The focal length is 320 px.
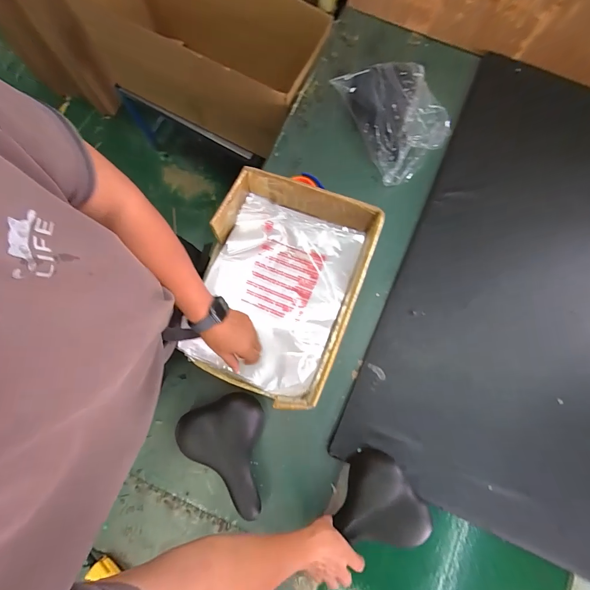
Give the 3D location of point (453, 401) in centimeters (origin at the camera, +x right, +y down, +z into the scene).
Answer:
(36.2, 24.3, 71.8)

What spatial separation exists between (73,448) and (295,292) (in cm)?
50.6

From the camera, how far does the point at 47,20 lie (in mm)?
1143

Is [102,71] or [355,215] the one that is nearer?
[355,215]

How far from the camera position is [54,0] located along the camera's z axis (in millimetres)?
1042

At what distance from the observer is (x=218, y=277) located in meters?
0.711

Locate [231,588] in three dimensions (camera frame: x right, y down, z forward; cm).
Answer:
(-7.3, 33.7, 36.2)

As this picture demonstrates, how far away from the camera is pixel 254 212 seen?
71.6 cm

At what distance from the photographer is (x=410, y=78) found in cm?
82.0

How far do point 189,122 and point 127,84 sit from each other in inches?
12.76

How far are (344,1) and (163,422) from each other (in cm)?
126.6

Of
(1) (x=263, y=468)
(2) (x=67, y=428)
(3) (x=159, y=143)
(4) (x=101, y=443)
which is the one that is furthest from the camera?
(3) (x=159, y=143)

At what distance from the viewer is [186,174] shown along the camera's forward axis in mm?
1592

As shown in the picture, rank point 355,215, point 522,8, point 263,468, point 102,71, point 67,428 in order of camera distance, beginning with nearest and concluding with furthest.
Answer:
point 67,428 < point 355,215 < point 263,468 < point 522,8 < point 102,71

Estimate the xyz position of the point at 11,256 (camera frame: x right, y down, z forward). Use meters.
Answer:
(-0.186, -0.025, 0.207)

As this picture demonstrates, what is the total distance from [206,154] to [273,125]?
1.442 ft

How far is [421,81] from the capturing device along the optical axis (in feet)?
2.738

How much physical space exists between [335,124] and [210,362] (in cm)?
73.2

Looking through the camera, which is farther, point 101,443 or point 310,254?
point 310,254

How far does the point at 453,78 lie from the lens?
89.9cm

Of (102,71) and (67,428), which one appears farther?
(102,71)

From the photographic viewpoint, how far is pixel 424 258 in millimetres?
805

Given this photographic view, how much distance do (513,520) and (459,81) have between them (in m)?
1.104
